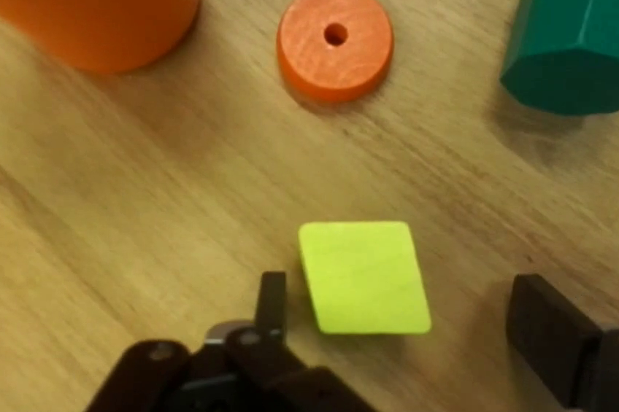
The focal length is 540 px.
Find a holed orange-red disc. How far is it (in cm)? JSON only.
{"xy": [333, 57], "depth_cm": 16.6}
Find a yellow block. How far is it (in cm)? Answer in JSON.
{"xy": [366, 278], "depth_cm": 13.3}
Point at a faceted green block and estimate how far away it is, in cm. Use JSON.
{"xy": [585, 42], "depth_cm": 13.9}
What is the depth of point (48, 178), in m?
0.173
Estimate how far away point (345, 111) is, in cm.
17.5
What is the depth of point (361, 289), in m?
0.133
